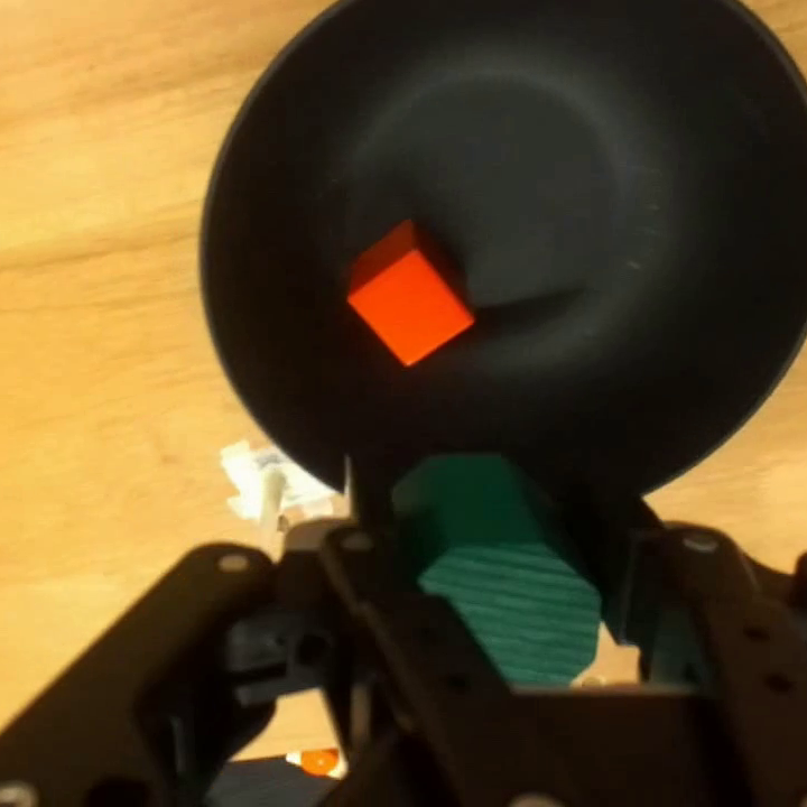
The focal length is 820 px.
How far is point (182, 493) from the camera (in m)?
0.356
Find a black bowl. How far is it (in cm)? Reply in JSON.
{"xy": [587, 132], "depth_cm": 26.3}
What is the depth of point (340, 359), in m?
0.289
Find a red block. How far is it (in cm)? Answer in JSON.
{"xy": [404, 298], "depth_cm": 26.3}
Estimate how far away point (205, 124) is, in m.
0.273
